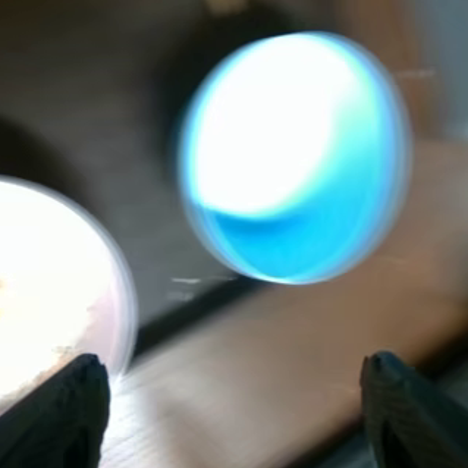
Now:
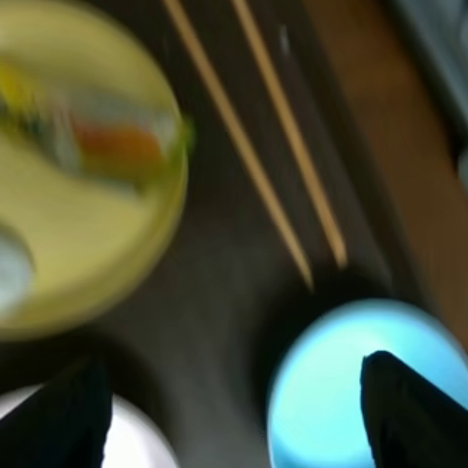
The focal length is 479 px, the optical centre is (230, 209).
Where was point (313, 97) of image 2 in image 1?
out of view
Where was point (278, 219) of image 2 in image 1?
out of view
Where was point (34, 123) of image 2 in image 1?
out of view
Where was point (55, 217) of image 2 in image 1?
out of view
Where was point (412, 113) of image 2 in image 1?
out of view
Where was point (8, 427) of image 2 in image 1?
on the gripper
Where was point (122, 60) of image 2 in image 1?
out of view
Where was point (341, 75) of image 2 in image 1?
out of view
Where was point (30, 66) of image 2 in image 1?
out of view
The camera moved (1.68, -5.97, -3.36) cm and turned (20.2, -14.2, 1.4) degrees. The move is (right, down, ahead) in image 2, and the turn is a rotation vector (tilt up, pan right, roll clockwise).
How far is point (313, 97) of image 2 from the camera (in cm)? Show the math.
Match in image 1: out of view, so can't triangulate
Estimated depth: about 31.9 cm
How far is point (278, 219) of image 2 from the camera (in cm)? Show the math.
Match in image 1: out of view, so can't triangulate
Estimated depth: about 29.7 cm
